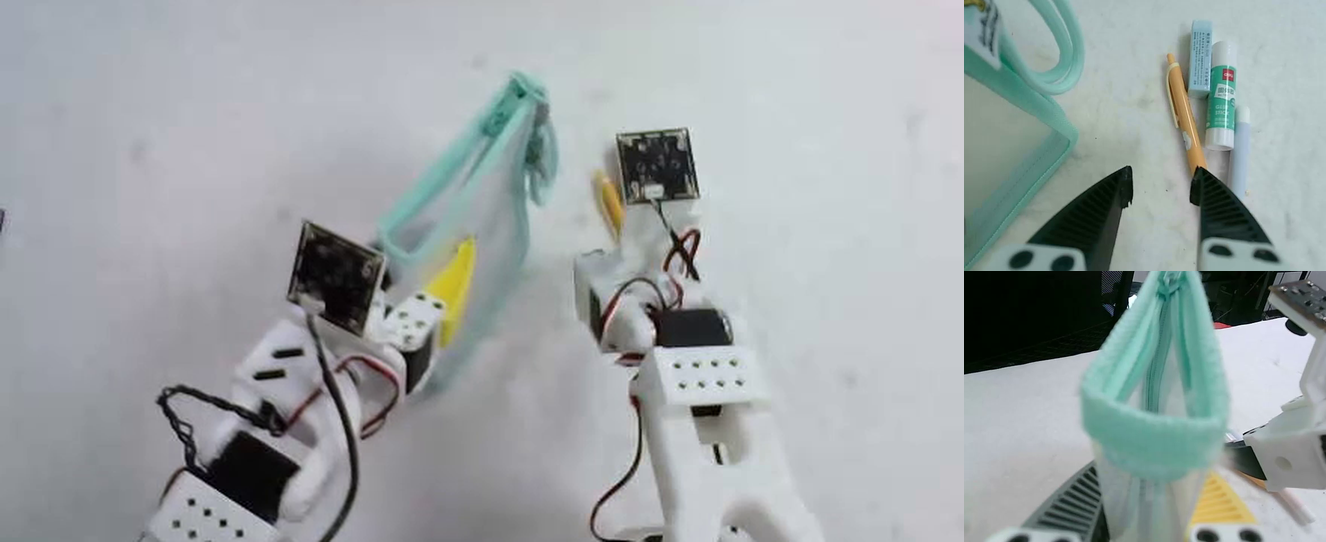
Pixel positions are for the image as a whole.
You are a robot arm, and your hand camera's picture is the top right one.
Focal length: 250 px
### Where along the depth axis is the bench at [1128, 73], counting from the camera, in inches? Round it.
8 inches or so.

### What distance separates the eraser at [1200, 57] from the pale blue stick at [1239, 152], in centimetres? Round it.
They're about 8 centimetres apart.

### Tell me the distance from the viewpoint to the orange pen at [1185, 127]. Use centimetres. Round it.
Roughly 19 centimetres.

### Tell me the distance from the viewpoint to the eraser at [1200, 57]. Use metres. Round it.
It's roughly 0.19 metres from the lens.

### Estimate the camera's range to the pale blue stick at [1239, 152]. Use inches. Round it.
It's 7 inches away.

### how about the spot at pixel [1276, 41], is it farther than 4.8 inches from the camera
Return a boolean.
true

